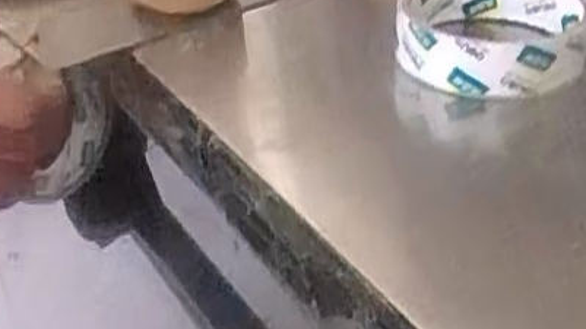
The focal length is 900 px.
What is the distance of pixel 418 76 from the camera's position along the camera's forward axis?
0.397 metres

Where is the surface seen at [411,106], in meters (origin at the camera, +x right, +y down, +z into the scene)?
(0.053, -0.026, 0.404)

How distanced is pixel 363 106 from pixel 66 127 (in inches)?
11.00

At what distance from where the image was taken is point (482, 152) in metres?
0.417

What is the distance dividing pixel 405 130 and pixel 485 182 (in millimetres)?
59

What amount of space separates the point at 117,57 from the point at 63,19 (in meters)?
0.077

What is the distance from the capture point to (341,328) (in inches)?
13.23

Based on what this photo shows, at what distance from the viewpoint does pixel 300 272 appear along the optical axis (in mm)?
370

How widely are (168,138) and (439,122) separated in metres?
0.140

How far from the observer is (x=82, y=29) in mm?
524

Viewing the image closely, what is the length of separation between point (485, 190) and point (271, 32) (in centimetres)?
15.7

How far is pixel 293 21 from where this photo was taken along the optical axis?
0.526 meters

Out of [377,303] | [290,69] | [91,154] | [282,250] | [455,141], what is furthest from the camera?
[290,69]

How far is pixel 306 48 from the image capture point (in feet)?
1.886

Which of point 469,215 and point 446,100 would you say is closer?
point 446,100

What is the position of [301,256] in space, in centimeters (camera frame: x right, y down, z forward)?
(0.3, 3.7, 35.9)

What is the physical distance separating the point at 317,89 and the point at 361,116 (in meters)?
0.070

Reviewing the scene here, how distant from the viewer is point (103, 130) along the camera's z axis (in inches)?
20.11

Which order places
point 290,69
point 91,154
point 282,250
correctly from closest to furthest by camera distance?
point 282,250 → point 91,154 → point 290,69

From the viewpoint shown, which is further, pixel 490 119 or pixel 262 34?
pixel 262 34

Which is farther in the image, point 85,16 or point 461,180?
point 85,16

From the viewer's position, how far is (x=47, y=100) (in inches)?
17.53

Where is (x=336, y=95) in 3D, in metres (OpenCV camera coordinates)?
(0.032, -0.051, 0.663)
